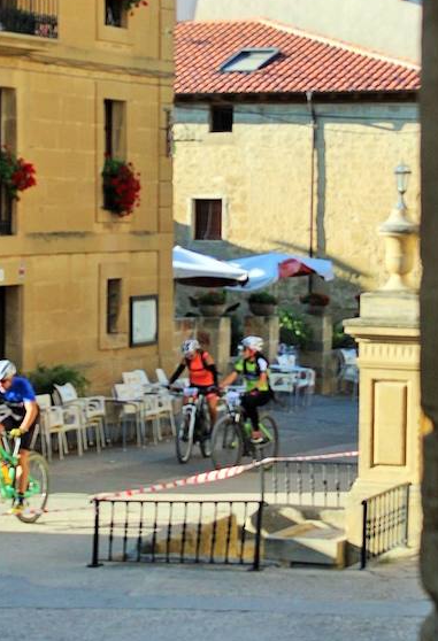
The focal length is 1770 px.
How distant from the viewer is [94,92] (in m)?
23.4

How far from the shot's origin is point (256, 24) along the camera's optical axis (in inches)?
1517

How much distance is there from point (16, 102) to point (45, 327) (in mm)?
2887

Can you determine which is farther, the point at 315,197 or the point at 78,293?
the point at 315,197

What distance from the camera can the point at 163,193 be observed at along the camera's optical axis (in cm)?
2504

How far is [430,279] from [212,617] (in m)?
7.31

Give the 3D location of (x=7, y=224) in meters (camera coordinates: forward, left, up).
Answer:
(21.87, 2.63, 1.19)

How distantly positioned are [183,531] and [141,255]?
10.7 metres

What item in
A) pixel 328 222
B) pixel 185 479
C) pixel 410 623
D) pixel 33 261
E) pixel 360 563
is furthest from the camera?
pixel 328 222

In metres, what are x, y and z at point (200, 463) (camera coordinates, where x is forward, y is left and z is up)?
(19.87, 0.21, -1.60)

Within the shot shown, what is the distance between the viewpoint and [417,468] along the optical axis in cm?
1451

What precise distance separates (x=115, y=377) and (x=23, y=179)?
3.46 m

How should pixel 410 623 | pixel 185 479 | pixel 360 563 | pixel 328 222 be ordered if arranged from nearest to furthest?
pixel 410 623 → pixel 360 563 → pixel 185 479 → pixel 328 222

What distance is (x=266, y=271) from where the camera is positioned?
28.7 metres

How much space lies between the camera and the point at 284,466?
19375 mm

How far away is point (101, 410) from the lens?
20.8m

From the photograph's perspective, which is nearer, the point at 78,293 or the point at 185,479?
the point at 185,479

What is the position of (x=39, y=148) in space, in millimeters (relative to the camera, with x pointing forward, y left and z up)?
(22241, 2266, 2171)

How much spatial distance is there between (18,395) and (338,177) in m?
20.4

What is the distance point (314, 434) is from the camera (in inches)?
885

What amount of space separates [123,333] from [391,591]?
40.1 ft

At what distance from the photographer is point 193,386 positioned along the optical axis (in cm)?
1968

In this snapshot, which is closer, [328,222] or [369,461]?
[369,461]
